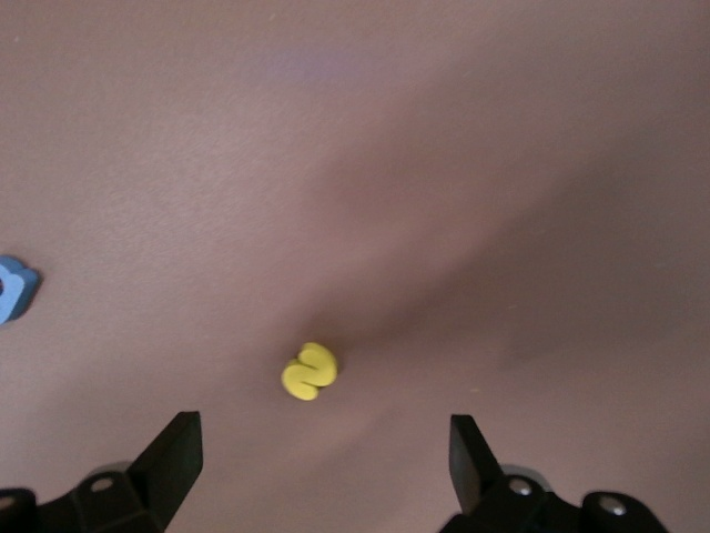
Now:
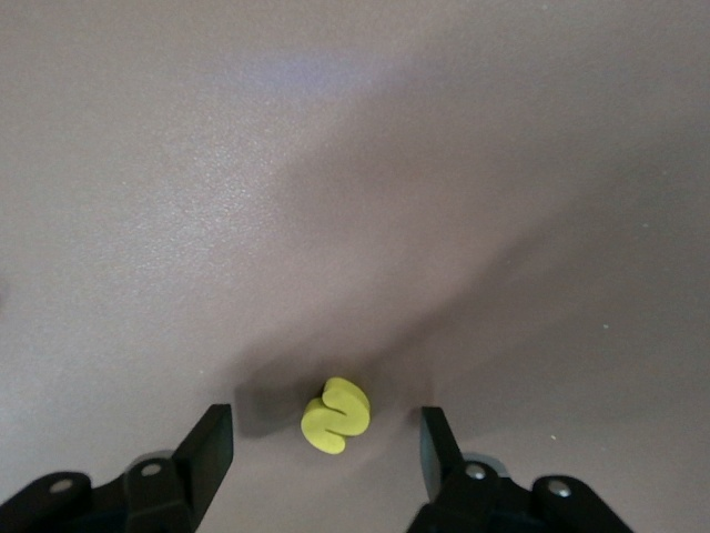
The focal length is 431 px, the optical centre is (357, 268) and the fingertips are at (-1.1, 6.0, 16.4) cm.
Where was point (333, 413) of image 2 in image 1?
[307, 368]
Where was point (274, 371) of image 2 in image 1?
[261, 338]
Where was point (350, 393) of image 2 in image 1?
[321, 353]
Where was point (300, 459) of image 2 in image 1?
[280, 405]
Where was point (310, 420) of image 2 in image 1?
[288, 374]
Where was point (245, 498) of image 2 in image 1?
[236, 437]
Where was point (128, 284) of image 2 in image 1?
[147, 269]
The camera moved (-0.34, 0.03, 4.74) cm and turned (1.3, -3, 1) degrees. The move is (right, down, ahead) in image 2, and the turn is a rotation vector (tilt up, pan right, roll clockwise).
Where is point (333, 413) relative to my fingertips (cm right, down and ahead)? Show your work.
Match in image 1: (307, 368)
Lens distortion: small
With the camera's turn undone = (307, 368) rotated by (-1.3, 3, -1) degrees = (331, 379)
Disparity in y = 379 - 413 = -34 px
Pixels from centre = 379 - 268 = 111 px
Depth = (focal length × move down - pixels from centre × move ahead) / disparity = (431 × 0.03 - 111 × 4.74) / (-34) = (12.93 - 526.14) / (-34) = -513.21 / (-34) = 15.1 cm
Right of the camera = (x - centre x) × depth / focal length = (333 - 357) × 15.1 / 431 = -0.8 cm
Down from the camera = (y - centre y) × depth / focal length = (413 - 268) × 15.1 / 431 = 5.1 cm
Offset = (right, down, depth) - fingertips = (-0.8, 5.1, 15.1) - (-1.1, 6.0, 16.4) = (0.3, -0.9, -1.3) cm
Between the fingers? maybe
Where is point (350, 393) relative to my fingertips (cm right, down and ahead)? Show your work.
Match in image 1: (321, 353)
Lens distortion: small
With the camera's turn undone = (321, 353) rotated by (-1.3, 3, -1) degrees = (345, 363)
Disparity in y = 363 - 393 = -30 px
Pixels from centre = 363 - 268 = 95 px
Depth = (focal length × move down - pixels from centre × move ahead) / disparity = (431 × 0.03 - 95 × 4.74) / (-30) = (12.93 - 450.3) / (-30) = -437.37 / (-30) = 14.6 cm
Right of the camera = (x - centre x) × depth / focal length = (350 - 357) × 14.6 / 431 = -0.2 cm
Down from the camera = (y - centre y) × depth / focal length = (393 - 268) × 14.6 / 431 = 4.2 cm
Offset = (right, down, depth) - fingertips = (-0.2, 4.2, 14.6) - (-1.1, 6.0, 16.4) = (0.9, -1.8, -1.8) cm
Between the fingers? no
